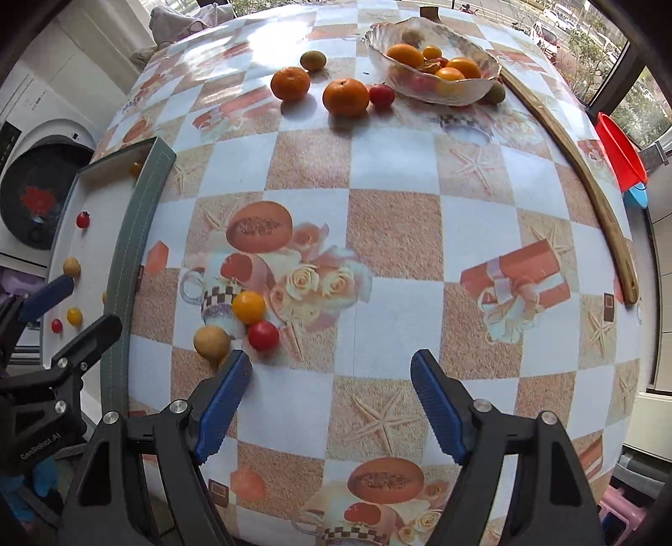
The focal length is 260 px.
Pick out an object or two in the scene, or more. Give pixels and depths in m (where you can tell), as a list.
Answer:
- wooden stick (588, 181)
- brown fruit (211, 342): 0.152 m
- yellow tomato (249, 307): 0.157 m
- red tomato (381, 95): 0.171 m

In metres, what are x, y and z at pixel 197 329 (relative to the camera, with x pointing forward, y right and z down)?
(0.177, -0.101, 0.032)

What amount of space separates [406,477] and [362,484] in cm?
3.1

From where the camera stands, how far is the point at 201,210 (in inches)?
7.62

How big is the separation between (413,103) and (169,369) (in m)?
0.314

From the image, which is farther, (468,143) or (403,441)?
(468,143)

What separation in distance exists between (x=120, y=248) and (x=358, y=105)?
0.231 metres

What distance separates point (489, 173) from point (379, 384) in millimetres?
180

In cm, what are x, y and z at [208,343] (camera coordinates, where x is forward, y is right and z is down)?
(15.2, -7.9, 3.7)

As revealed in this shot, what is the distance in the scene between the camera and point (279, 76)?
17.4cm

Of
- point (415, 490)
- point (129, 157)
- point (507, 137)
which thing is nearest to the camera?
point (415, 490)

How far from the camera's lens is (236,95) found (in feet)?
0.711

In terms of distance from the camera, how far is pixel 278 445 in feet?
0.505

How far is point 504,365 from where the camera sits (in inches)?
5.55

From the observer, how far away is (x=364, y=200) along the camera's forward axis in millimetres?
174

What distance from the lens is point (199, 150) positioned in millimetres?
208

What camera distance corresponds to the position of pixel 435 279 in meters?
0.158

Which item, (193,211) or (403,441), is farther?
(193,211)
